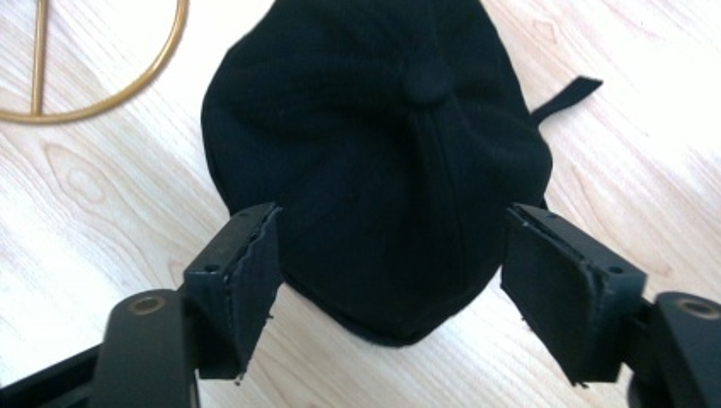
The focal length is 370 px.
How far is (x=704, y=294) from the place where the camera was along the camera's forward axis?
0.25 m

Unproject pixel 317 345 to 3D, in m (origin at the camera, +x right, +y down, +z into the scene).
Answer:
(-0.025, 0.085, 0.219)

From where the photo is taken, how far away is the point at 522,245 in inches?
3.63

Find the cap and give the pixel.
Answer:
[383, 128]

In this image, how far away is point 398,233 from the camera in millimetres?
218

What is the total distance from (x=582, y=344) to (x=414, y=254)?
0.14 meters

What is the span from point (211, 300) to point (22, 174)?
0.22m

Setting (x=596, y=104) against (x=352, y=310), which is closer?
(x=352, y=310)

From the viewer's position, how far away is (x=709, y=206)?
25.8cm

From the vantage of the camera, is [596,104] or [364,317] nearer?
[364,317]

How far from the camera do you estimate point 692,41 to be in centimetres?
26.5

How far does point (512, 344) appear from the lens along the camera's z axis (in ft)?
0.76

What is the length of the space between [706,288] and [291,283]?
282 millimetres

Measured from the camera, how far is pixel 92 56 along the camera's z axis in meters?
0.22

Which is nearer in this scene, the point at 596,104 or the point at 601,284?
the point at 601,284

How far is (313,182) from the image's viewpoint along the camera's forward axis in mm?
218

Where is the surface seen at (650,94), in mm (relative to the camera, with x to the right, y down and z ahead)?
(206, -77, 259)

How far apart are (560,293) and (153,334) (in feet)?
0.26
